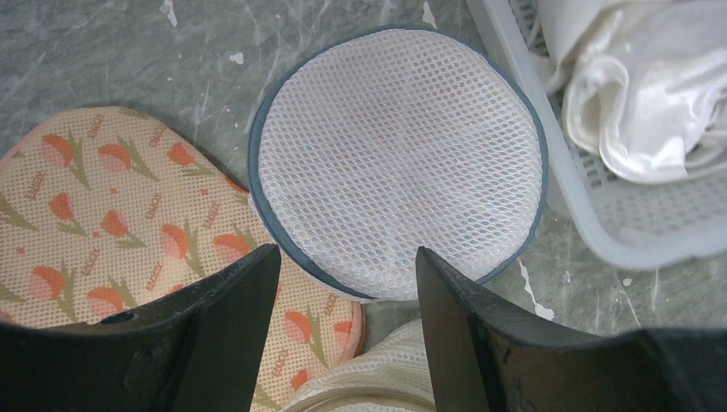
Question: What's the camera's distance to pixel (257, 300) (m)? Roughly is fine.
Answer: 0.12 m or so.

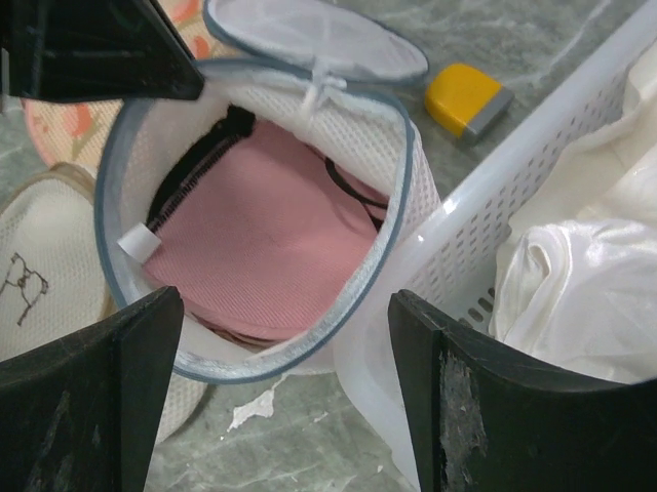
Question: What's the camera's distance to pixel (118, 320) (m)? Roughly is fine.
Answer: 0.11 m or so.

